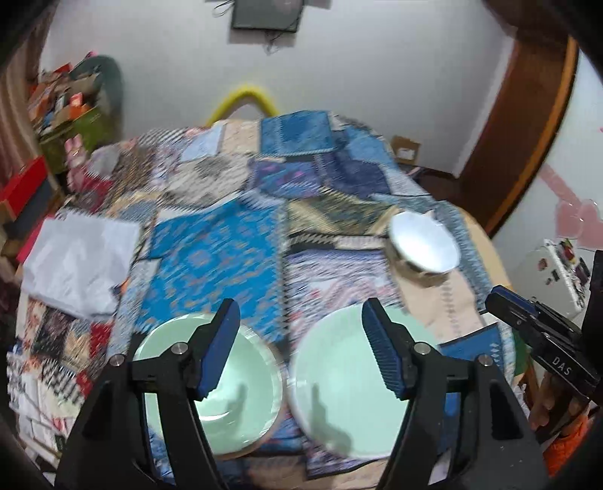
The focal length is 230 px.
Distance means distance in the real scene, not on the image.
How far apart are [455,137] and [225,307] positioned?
247.7cm

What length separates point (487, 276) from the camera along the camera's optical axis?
0.376 meters

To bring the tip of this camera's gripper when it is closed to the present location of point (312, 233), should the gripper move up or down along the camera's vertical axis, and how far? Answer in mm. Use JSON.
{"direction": "up", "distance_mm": 53}

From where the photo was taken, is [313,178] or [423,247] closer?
[423,247]

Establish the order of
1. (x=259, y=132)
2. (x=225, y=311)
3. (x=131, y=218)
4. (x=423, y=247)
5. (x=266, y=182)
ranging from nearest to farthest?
1. (x=225, y=311)
2. (x=423, y=247)
3. (x=266, y=182)
4. (x=131, y=218)
5. (x=259, y=132)

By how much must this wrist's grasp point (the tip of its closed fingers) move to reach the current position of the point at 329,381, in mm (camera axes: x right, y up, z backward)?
(30, -118, -92)

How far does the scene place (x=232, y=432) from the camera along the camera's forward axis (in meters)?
0.160

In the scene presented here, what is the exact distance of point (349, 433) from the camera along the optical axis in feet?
0.586

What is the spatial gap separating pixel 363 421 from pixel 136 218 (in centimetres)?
68.4

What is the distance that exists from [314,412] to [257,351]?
3.51 inches

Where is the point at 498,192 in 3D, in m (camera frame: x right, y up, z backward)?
(1.771, 0.460, -1.492)

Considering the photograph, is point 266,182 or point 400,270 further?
point 266,182

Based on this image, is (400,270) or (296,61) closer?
(400,270)

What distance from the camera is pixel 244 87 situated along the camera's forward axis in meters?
1.217

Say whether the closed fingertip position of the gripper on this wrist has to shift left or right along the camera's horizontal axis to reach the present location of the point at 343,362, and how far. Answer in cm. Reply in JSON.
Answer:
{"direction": "right", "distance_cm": 4.8}

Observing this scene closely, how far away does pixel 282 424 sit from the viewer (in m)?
0.197

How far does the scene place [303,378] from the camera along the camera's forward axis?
21.4 cm

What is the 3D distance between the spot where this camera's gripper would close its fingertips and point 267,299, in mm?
190

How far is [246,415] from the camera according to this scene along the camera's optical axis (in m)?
0.178

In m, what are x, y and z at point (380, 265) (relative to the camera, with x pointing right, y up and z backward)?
(0.127, -0.036, -0.362)

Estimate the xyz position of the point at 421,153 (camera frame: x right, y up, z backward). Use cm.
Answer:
(112.6, 84.9, -185.4)

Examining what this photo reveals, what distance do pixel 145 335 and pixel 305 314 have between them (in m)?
0.213

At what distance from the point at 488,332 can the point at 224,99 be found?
1690 millimetres

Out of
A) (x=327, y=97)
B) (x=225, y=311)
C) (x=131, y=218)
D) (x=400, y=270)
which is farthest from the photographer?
(x=327, y=97)

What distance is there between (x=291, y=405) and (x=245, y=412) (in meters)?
0.049

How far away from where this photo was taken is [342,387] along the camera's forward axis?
22.0 centimetres

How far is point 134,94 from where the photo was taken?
0.995m
